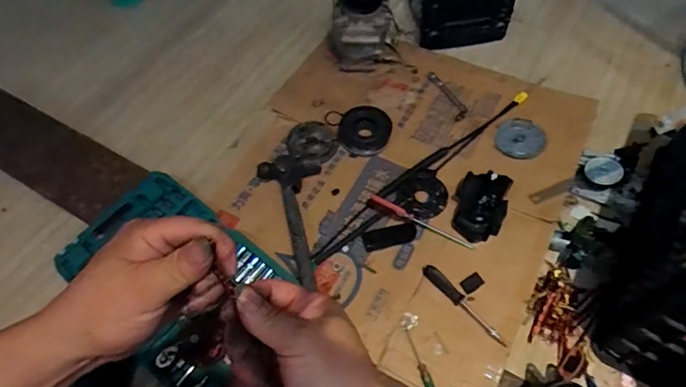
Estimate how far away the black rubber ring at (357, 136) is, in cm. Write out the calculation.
Endpoints: (337, 131), (392, 131)
Real span ≈ 11.2 cm
Span in pixels = 392 − 337 = 55 px
Focal length ≈ 480 px
Depth = focal length × real span / span in pixels = 480 × 11.2 / 55 = 97.7 cm
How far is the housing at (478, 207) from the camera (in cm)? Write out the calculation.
Endpoints: (471, 171), (471, 243)
Real span ≈ 12.8 cm
Span in pixels = 243 − 171 = 72 px
Depth = focal length × real span / span in pixels = 480 × 12.8 / 72 = 85.3 cm
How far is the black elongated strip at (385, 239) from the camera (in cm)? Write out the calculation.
Endpoints: (362, 243), (417, 229)
Real span ≈ 10.3 cm
Span in pixels = √((417 − 362)² + (243 − 229)²) = 57 px
Depth = focal length × real span / span in pixels = 480 × 10.3 / 57 = 86.7 cm
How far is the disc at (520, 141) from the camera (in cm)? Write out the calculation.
Endpoints: (493, 139), (547, 139)
Real span ≈ 10.9 cm
Span in pixels = 547 − 493 = 54 px
Depth = focal length × real span / span in pixels = 480 × 10.9 / 54 = 96.9 cm
